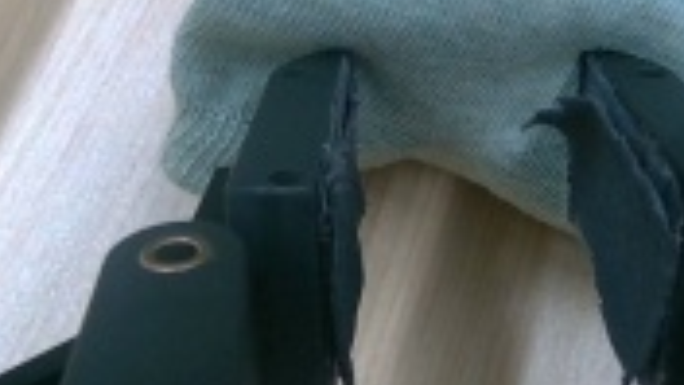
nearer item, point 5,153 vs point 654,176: point 654,176
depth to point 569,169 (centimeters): 9.7
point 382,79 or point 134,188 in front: point 382,79
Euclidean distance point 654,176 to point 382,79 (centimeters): 3.6
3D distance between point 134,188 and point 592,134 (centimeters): 7.9
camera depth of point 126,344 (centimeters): 6.6
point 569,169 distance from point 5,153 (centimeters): 9.4
